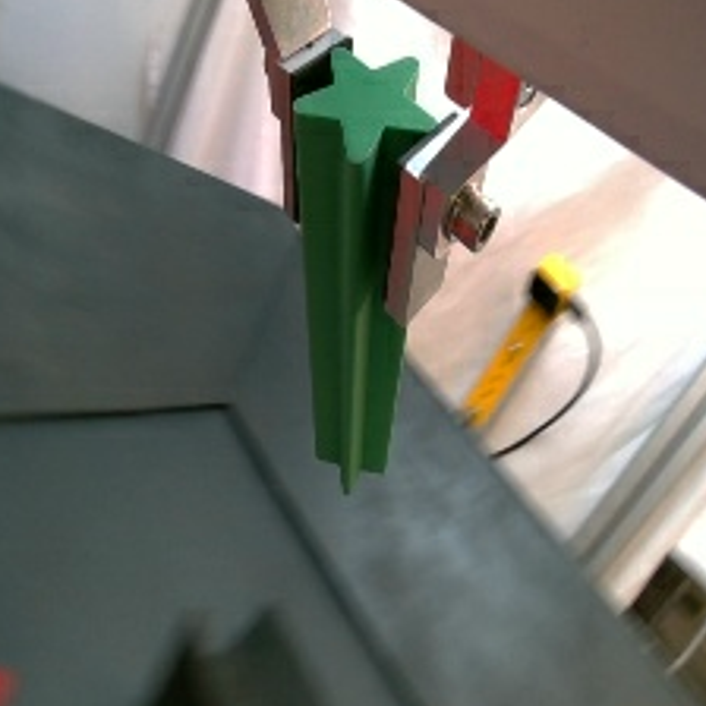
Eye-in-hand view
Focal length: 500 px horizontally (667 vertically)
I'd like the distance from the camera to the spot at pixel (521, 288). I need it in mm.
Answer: 647 millimeters or so.
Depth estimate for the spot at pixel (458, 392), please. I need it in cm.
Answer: Maybe 68.6 centimeters.
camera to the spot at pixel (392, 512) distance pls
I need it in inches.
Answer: The camera is 21.2 inches from the spot at pixel (392, 512).
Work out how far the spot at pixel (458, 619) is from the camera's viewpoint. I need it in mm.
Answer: It's roughly 494 millimeters from the lens.
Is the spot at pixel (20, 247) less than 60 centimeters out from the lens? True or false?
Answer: true
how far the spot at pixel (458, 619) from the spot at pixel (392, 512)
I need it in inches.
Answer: Close to 4.0 inches.
